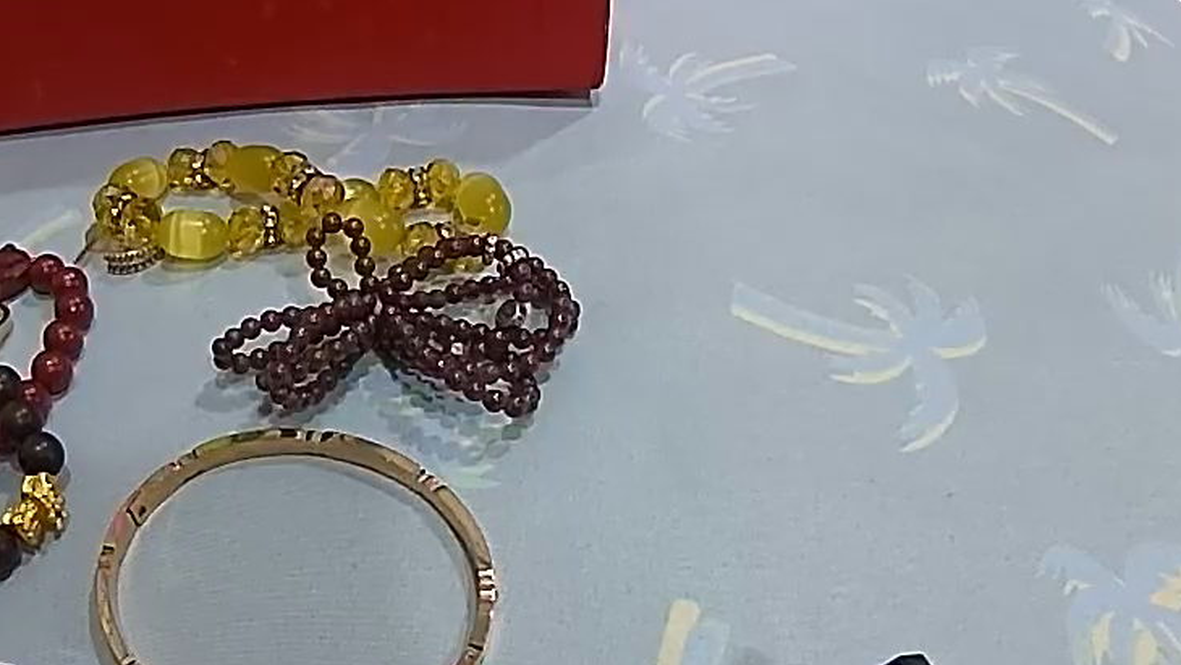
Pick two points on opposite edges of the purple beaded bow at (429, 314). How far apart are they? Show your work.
Real size ≈ 5.3 cm
Edges: (273, 311), (579, 317)
Size in the image = √((579 - 273)² + (317 - 311)²) = 306 px
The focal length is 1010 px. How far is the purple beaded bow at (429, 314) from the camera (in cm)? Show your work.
Distance from the camera = focal length × real size / size in the image = 1010 × 5.3 / 306 = 17.5 cm
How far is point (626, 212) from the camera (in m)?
0.200
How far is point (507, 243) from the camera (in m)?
0.179
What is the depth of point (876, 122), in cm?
22.1
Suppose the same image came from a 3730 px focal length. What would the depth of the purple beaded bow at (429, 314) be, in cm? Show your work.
Distance from the camera = focal length × real size / size in the image = 3730 × 5.3 / 306 = 64.6 cm
